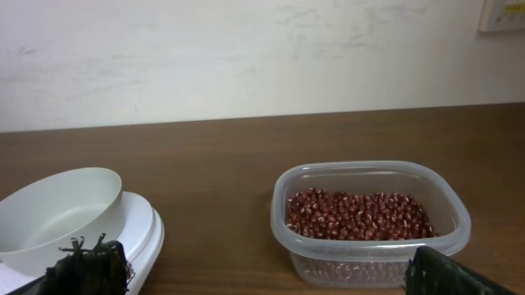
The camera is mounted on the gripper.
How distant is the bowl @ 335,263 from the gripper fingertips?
0.163 metres
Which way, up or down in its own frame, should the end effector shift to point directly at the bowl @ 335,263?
down
